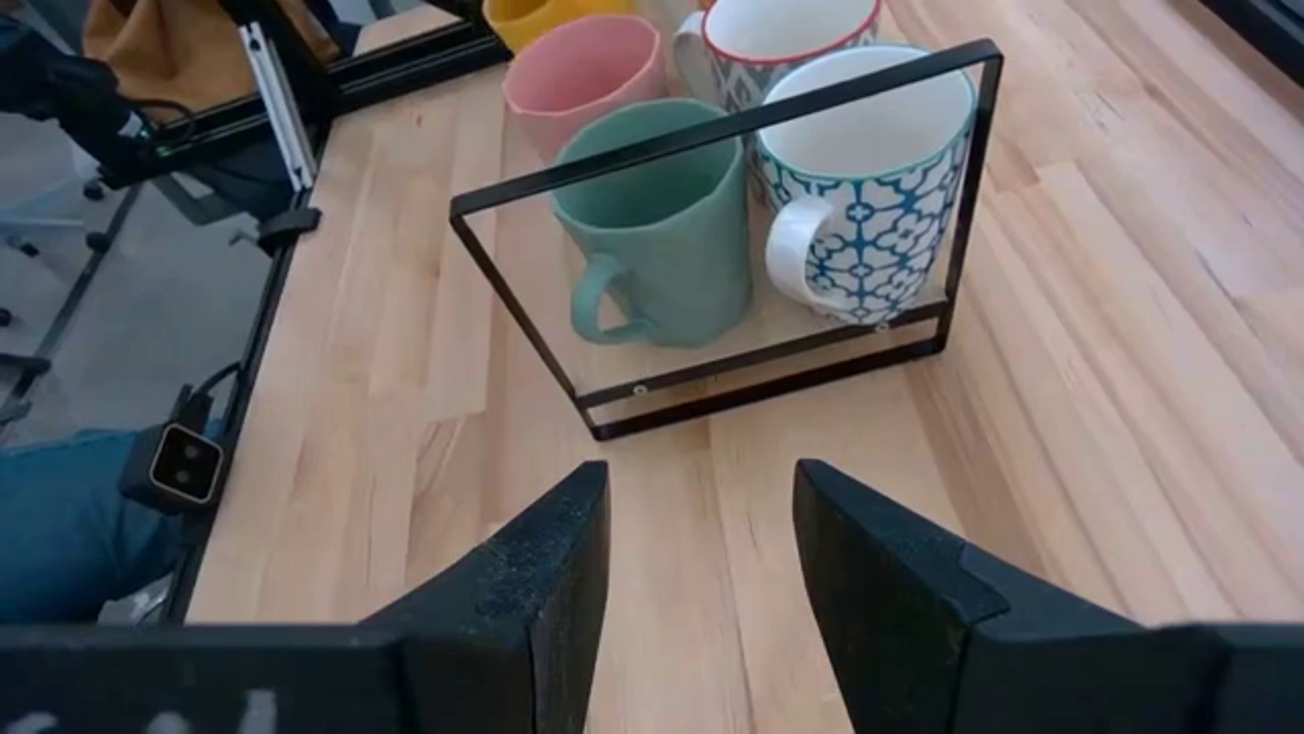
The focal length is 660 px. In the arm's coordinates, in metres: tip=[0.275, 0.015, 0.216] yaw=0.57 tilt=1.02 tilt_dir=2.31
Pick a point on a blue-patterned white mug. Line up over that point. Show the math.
Blue-patterned white mug: pixel (879, 182)
Spot straight below the gripper: (809, 712)
Gap right in the picture ≈ 0.058 m
Gap up in the picture ≈ 0.150 m
Picture right, in the arm's axes = (cos(yaw), sin(yaw)) = (cos(0.57), sin(0.57)) = (0.842, 0.540)
Picture up, in the arm's axes = (-sin(yaw), cos(yaw)) = (-0.540, 0.842)
Move = gap right × picture right + gap up × picture up = 0.058 × (0.842, 0.540) + 0.150 × (-0.540, 0.842) = (-0.032, 0.158) m
Goal = tip + move = (0.275, 0.015) + (-0.032, 0.158) = (0.243, 0.173) m
Length of the move = √((-0.032)² + 0.158²) = 0.161 m
Lined up before moving (within 0.02 m)? 0.161 ≥ 0.02, so no
